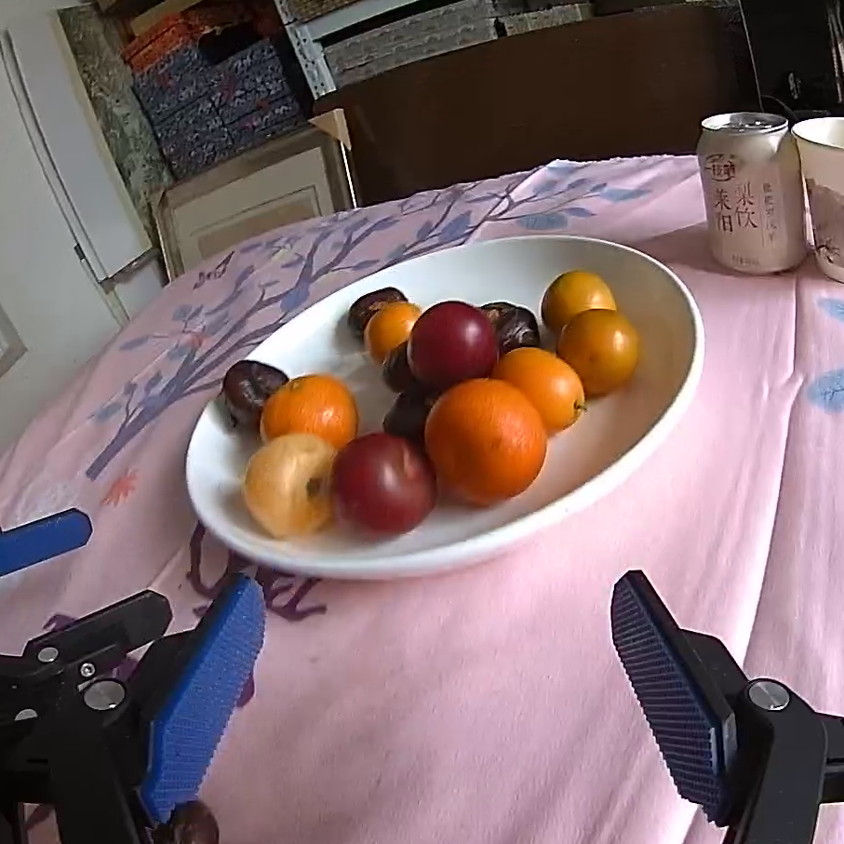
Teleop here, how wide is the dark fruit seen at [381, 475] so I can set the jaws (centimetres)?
3.9 cm.

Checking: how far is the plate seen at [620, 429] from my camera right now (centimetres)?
22.6 cm.

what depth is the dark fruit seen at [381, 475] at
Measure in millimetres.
200 mm.

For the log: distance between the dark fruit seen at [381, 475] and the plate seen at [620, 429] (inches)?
3.9 in.

